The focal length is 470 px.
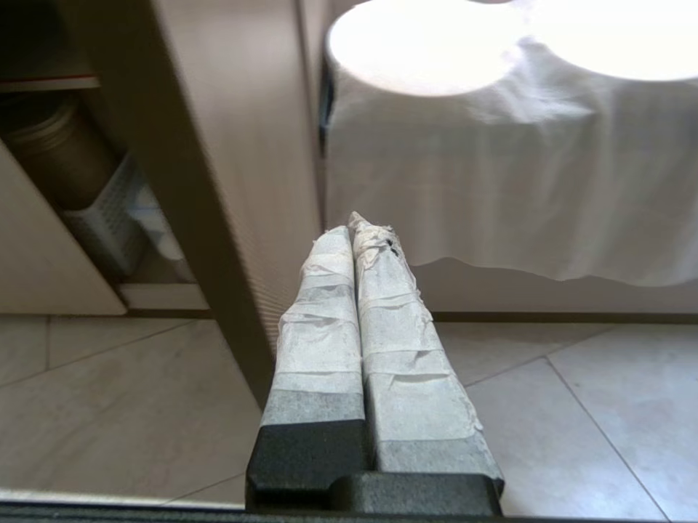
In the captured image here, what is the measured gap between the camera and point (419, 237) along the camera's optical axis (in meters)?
0.734

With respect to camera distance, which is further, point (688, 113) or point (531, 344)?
point (531, 344)

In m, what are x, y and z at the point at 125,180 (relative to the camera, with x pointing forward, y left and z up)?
(0.881, 0.436, 0.158)

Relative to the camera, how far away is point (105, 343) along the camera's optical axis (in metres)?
0.957

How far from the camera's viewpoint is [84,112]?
0.802 meters

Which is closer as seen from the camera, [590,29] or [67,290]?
[590,29]

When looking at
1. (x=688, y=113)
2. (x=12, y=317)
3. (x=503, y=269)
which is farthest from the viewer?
(x=12, y=317)

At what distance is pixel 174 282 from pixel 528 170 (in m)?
0.682

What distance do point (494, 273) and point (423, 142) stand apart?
0.310m

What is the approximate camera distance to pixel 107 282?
33.62 inches

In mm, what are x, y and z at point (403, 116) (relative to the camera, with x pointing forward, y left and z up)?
(587, -65, 180)

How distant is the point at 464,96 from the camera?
1.905 ft

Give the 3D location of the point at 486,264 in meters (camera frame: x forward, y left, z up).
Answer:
(0.773, -0.218, -0.005)

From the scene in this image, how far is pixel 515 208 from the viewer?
0.681 metres

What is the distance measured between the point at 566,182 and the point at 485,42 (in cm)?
21.7

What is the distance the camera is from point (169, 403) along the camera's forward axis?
0.872 m

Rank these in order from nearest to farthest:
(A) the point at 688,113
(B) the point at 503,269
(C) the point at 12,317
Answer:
(A) the point at 688,113, (B) the point at 503,269, (C) the point at 12,317

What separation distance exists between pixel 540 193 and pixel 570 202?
4.6cm

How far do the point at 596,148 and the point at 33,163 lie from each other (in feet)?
2.834

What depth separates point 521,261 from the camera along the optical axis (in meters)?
0.761

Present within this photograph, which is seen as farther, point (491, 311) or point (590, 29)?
point (491, 311)

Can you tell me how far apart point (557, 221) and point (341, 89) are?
36.1 centimetres

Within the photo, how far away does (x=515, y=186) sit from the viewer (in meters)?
0.652
